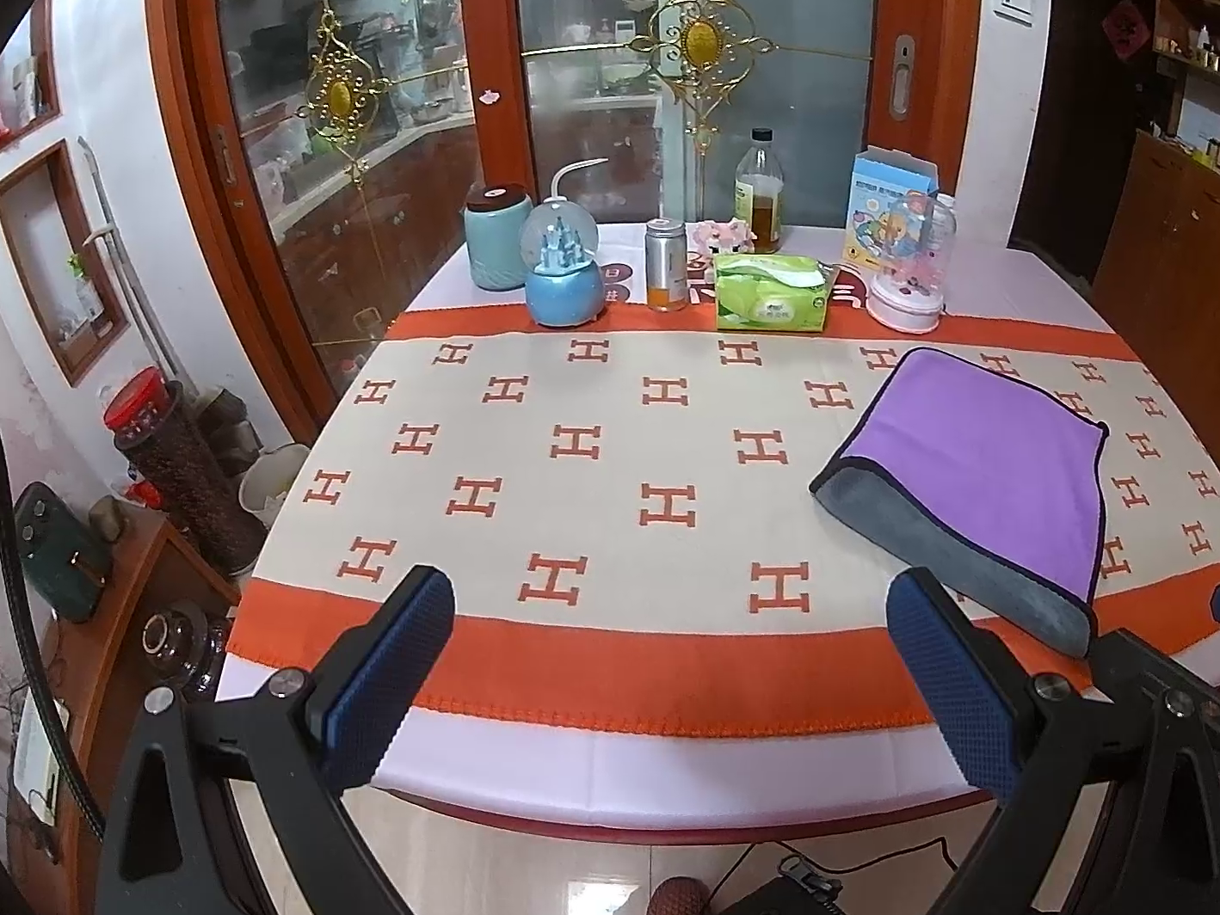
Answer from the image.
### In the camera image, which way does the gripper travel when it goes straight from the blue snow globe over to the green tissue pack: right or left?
Right

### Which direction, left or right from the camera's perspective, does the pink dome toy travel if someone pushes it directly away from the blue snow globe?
Right

